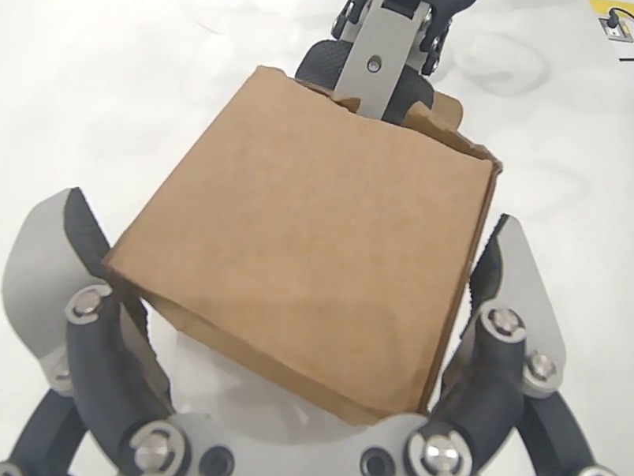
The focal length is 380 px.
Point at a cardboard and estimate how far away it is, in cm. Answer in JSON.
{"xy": [312, 241], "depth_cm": 9.4}
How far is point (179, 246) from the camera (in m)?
0.092
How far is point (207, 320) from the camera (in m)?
0.085
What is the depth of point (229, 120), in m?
0.114
